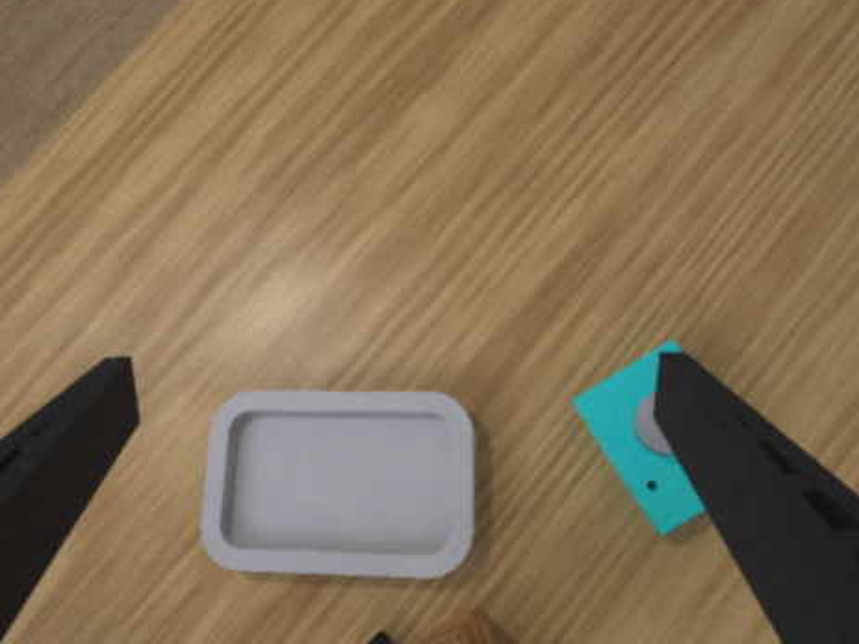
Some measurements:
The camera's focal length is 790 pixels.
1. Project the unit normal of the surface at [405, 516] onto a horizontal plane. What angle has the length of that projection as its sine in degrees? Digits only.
0
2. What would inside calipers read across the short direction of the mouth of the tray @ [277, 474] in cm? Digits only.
6.0
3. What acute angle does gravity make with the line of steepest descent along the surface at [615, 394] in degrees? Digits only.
90
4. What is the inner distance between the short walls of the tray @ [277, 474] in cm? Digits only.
10.1
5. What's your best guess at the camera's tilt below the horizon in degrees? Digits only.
74
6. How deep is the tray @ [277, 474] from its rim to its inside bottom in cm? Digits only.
0.8
